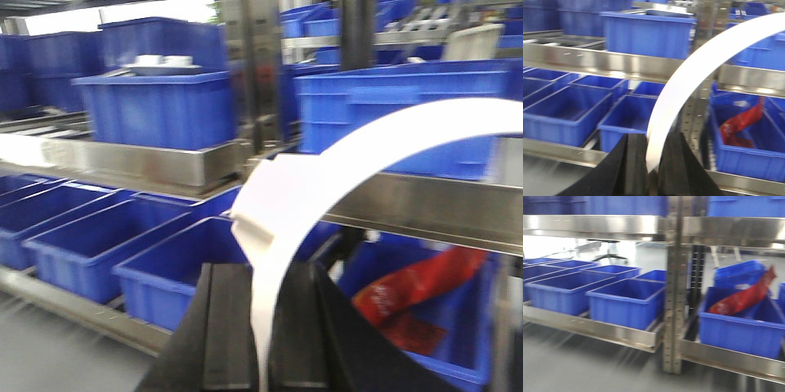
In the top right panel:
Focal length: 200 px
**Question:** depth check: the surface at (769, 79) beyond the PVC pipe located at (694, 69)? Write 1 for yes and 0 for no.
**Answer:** 1

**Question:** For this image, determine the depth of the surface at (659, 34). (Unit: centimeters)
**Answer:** The depth is 78.9cm.

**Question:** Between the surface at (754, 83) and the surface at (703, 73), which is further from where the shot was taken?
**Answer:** The surface at (754, 83) is more distant.

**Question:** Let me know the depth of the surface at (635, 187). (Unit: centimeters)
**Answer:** Close to 7.3cm.

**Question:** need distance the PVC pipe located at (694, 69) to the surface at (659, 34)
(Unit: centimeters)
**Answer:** That's roughly 73.2cm.

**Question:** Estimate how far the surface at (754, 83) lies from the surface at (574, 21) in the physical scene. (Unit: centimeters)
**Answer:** Close to 108.3cm.

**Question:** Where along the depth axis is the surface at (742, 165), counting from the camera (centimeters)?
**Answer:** The surface at (742, 165) sits about 97.8cm away.

